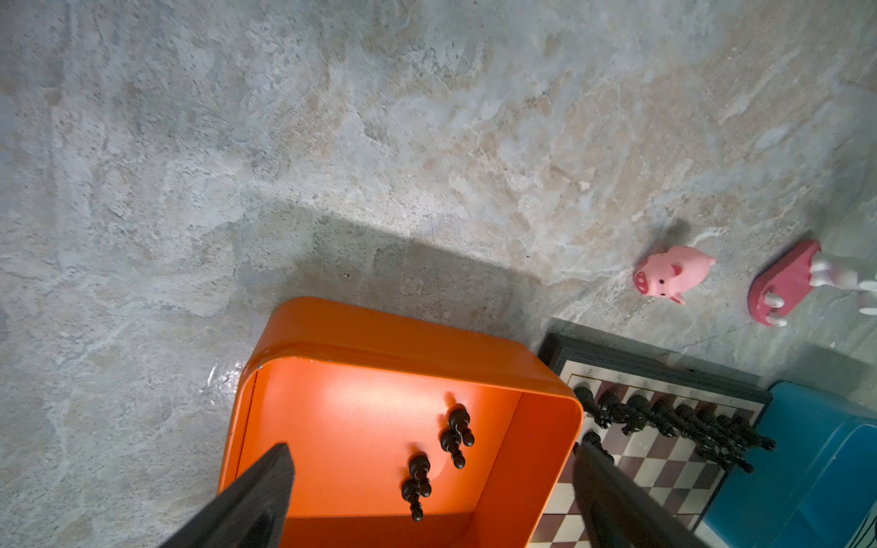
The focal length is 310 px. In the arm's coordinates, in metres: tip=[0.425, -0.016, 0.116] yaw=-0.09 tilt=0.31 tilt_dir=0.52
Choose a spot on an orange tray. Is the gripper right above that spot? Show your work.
Orange tray: pixel (354, 379)
Going straight down, the gripper lands at: (401, 368)
Offset right in the picture ≈ -0.021 m
Offset up in the picture ≈ -0.034 m
Picture right, in the arm's axes = (cos(yaw), sin(yaw)) = (cos(-0.09), sin(-0.09)) = (0.996, -0.090)
Picture up, in the arm's axes = (-sin(yaw), cos(yaw)) = (0.090, 0.996)
Move = offset right × picture right + offset up × picture up = -0.021 × (0.996, -0.090) + (-0.034) × (0.090, 0.996) = (-0.024, -0.032) m
New position = tip + move = (0.425, -0.016) + (-0.024, -0.032) = (0.401, -0.048) m
Distance to move = √((-0.024)² + (-0.032)²) = 0.040 m
Lined up (within 0.02 m)? 0.040 ≥ 0.02, so no
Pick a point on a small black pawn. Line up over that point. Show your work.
Small black pawn: pixel (449, 440)
Going straight down, the gripper lands at: (401, 368)
Offset right in the picture ≈ 0.040 m
Offset up in the picture ≈ -0.088 m
Picture right, in the arm's axes = (cos(yaw), sin(yaw)) = (cos(-0.09), sin(-0.09)) = (0.996, -0.090)
Picture up, in the arm's axes = (-sin(yaw), cos(yaw)) = (0.090, 0.996)
Move = offset right × picture right + offset up × picture up = 0.040 × (0.996, -0.090) + (-0.088) × (0.090, 0.996) = (0.032, -0.091) m
New position = tip + move = (0.425, -0.016) + (0.032, -0.091) = (0.457, -0.107) m
Distance to move = √(0.032² + (-0.091)²) = 0.096 m
Lined up before the move (within 0.02 m)? 0.096 ≥ 0.02, so no
